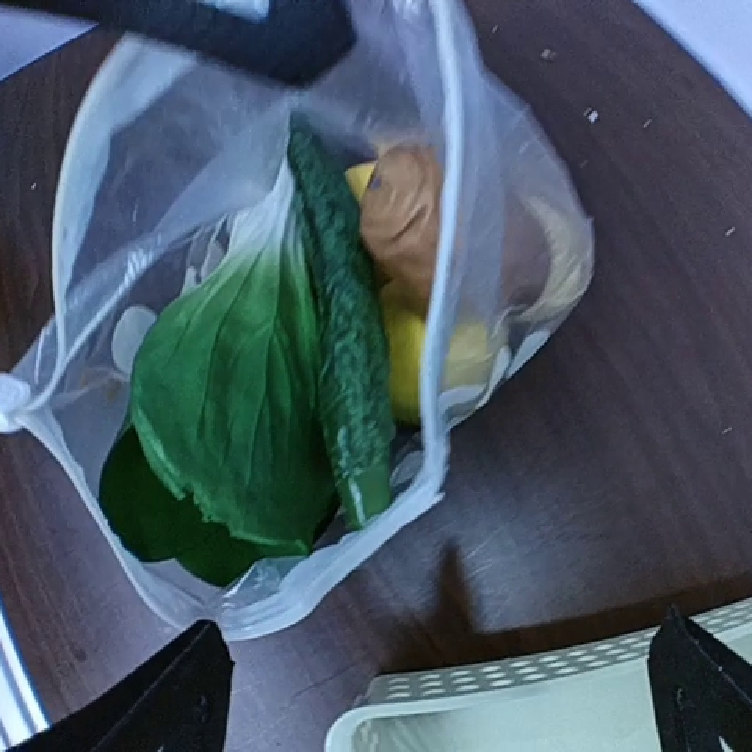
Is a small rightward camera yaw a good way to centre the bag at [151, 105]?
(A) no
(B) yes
A
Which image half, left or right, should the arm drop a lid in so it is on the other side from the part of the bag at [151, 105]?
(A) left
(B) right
B
